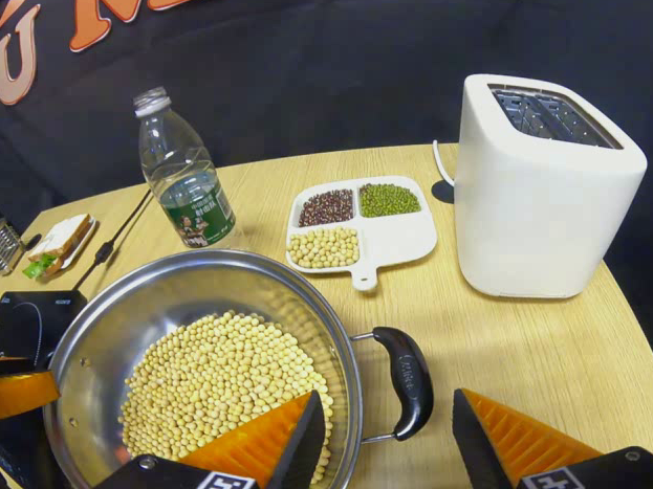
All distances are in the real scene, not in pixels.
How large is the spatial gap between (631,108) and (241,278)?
0.763 metres

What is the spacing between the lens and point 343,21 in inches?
16.69

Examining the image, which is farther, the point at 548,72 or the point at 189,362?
the point at 548,72

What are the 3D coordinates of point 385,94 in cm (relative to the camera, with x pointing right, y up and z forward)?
(9.1, 29.3, 51.7)

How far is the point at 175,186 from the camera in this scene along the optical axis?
0.268 meters

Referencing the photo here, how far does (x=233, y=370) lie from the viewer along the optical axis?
0.246 metres

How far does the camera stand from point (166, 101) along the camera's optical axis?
0.232 metres

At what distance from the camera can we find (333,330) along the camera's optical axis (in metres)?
0.190

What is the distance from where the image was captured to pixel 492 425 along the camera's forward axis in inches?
3.67

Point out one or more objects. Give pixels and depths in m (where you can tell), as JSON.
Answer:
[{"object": "steel pot", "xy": [172, 298], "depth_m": 0.284}, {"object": "water bottle", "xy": [183, 173]}, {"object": "white toaster", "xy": [543, 182], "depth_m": 0.178}, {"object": "black induction cooktop", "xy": [15, 319]}]

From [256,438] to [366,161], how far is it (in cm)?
46.8

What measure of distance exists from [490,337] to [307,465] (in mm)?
199

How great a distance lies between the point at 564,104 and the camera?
24.9 centimetres

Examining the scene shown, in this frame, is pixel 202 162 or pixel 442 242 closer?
pixel 202 162

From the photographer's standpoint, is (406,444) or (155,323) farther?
(155,323)

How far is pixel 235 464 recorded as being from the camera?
3.27 inches

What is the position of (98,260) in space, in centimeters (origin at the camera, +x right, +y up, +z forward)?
(-33.5, -2.1, 40.3)

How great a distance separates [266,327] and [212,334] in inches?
2.10
